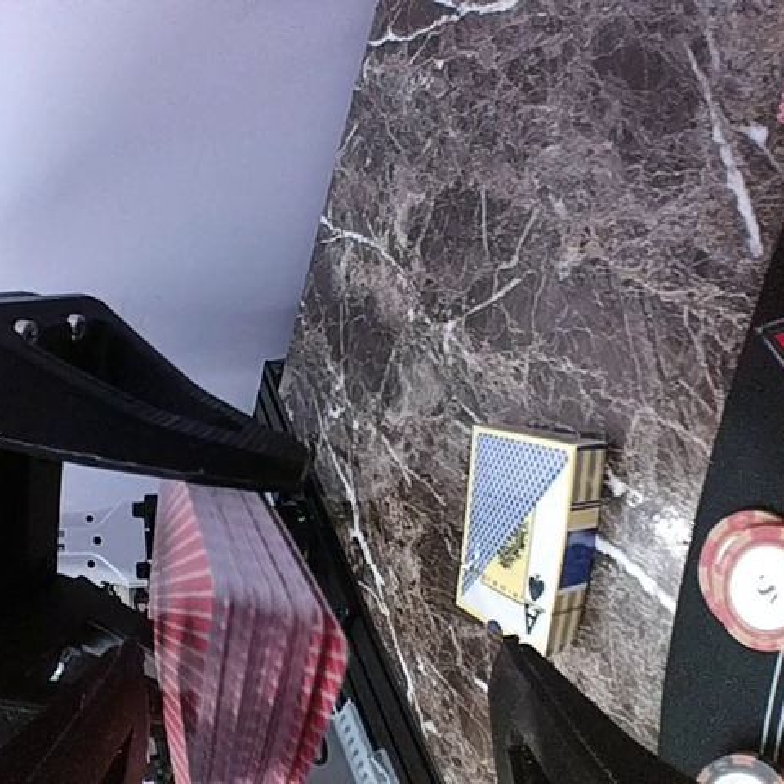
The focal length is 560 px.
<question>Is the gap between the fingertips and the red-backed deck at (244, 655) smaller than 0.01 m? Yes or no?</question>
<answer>no</answer>
